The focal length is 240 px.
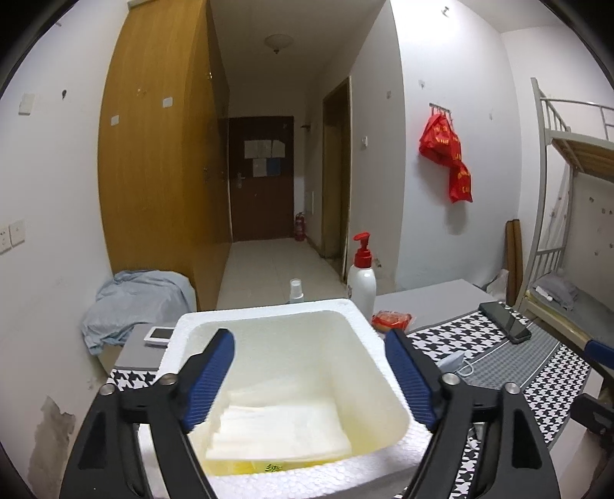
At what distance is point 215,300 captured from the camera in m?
1.91

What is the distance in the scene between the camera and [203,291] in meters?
1.51

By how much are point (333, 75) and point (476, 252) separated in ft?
7.69

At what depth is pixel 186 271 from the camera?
126.8cm

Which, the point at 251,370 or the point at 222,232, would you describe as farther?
the point at 222,232

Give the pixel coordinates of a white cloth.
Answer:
(276, 430)

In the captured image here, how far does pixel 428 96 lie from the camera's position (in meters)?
1.09

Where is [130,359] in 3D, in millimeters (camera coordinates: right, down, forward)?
(-336, 174, 327)

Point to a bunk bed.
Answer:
(568, 215)

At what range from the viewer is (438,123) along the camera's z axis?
1112mm

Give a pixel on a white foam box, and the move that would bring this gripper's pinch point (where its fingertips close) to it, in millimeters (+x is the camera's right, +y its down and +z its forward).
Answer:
(388, 388), offset (52, 44, 3)

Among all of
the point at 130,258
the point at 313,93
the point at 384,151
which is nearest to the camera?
the point at 130,258

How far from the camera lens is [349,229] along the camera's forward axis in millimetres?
2171

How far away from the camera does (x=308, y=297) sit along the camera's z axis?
83.29 inches

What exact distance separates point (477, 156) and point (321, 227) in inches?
80.27

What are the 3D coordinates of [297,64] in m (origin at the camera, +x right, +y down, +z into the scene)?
(-0.136, -2.567, 2.176)

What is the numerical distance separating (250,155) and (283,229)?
136.6cm

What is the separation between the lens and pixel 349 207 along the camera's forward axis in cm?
212.4

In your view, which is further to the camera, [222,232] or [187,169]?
[222,232]

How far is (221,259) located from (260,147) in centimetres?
200.1
